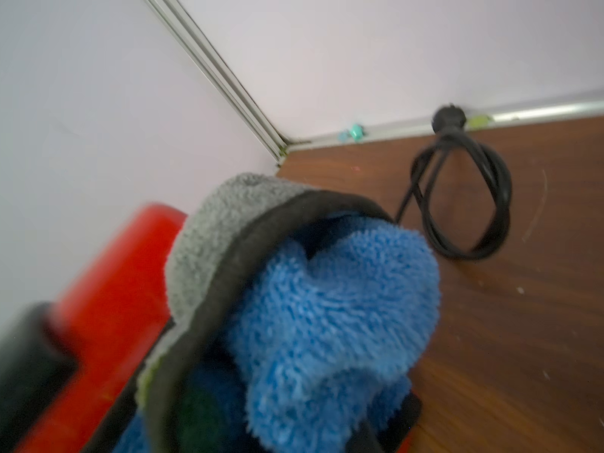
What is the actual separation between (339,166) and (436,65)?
17.3cm

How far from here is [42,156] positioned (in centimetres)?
32.7

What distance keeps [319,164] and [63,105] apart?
0.370 metres

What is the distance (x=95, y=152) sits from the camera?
0.363 metres

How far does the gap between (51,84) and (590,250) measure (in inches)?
22.87

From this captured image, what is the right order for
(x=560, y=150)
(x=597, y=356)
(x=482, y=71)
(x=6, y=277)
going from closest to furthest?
(x=597, y=356) < (x=560, y=150) < (x=482, y=71) < (x=6, y=277)

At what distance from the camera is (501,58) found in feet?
0.855

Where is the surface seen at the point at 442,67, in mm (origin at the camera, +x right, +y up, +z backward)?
(162, 172, -294)

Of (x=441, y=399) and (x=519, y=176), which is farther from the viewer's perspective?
(x=519, y=176)

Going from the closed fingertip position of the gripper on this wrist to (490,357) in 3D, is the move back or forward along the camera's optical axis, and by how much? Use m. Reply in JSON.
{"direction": "forward", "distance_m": 0.090}

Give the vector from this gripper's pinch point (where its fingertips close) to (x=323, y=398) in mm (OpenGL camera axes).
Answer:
(5, 15, 38)

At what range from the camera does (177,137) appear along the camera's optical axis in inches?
17.08

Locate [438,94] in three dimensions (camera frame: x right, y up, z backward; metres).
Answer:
(0.173, 0.156, -0.324)

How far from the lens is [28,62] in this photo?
0.309m

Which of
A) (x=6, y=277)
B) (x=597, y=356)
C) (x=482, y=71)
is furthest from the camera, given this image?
(x=6, y=277)

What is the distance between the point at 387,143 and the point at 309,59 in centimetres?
16.3

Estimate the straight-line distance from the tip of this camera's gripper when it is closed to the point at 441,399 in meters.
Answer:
0.154

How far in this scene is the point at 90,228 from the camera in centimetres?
36.7

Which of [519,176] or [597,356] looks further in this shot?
[519,176]

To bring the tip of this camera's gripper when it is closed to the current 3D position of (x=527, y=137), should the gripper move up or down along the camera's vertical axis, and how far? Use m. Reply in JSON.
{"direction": "up", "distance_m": 0.135}

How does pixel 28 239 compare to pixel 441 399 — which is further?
pixel 28 239

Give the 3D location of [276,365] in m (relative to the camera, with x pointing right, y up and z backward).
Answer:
(-0.006, -0.029, -0.056)

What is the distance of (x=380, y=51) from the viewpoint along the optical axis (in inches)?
12.40

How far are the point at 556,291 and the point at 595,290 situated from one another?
0.75 inches

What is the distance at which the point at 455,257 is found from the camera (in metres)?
0.235

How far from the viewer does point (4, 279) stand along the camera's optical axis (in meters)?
0.317

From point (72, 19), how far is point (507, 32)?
510 mm
